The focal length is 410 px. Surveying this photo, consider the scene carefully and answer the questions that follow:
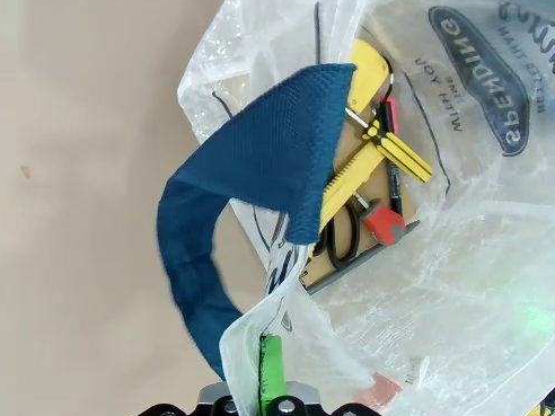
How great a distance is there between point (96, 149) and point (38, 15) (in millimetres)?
141

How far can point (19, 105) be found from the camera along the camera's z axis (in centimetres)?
30.3

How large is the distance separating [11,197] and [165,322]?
0.610ft

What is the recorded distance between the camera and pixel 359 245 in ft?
1.327

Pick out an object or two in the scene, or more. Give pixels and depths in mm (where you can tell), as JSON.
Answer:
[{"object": "yellow cutter", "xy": [376, 158], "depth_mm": 370}, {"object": "navy handle", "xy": [246, 175]}]

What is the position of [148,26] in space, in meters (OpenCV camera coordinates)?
(-0.113, -0.163, 0.328)

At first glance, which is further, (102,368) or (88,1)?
(102,368)

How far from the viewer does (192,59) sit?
0.305 meters

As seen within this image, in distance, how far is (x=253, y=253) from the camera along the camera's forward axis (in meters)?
0.383

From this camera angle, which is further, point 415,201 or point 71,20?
point 415,201

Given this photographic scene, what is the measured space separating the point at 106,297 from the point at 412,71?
35.4cm

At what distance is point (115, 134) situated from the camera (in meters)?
0.333

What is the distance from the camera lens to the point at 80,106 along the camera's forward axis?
1.051 ft

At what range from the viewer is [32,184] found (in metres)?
0.316

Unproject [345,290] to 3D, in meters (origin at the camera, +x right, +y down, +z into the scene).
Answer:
(0.064, 0.077, 0.375)

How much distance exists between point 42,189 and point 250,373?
0.972 ft

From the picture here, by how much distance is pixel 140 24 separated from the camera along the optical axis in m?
0.325
